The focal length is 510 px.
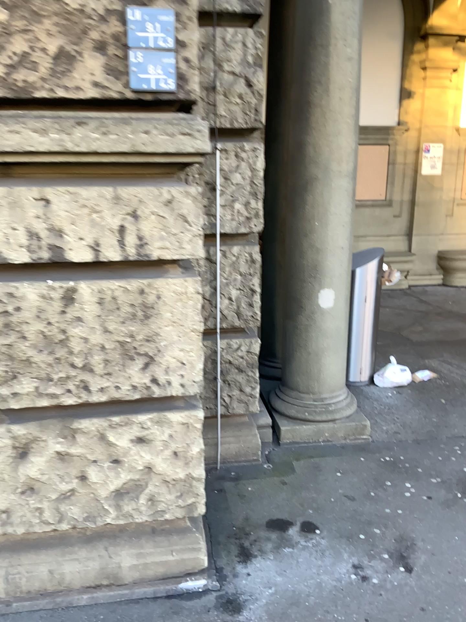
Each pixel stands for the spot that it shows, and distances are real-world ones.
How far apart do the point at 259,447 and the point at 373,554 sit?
967 millimetres

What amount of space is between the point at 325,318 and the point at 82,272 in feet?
5.67

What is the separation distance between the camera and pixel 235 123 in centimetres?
249

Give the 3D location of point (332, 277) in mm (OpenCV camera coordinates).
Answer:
(593, -160, 3033)

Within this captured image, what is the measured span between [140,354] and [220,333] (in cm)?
95

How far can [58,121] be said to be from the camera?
160 centimetres

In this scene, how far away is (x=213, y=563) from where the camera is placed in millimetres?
2145

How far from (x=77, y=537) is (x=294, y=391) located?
1681 millimetres

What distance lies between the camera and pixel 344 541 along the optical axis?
7.51ft

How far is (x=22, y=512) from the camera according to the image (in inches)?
74.7

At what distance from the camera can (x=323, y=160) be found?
2879 millimetres

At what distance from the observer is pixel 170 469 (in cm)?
196

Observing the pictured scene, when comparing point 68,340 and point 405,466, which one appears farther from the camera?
point 405,466

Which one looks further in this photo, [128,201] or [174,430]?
[174,430]

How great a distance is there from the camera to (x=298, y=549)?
2.24 m

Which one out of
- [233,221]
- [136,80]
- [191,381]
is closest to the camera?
[136,80]

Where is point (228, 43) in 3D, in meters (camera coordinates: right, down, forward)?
(-0.02, -1.19, 2.35)

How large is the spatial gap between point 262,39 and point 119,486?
2211 mm

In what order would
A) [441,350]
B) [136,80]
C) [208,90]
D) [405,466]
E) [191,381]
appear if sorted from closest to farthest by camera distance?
[136,80] → [208,90] → [191,381] → [405,466] → [441,350]

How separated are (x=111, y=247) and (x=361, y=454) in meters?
2.04

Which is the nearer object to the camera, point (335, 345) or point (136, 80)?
point (136, 80)

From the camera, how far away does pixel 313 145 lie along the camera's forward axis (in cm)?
286

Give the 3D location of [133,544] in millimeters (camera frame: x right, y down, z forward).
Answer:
(-389, 947, 2029)
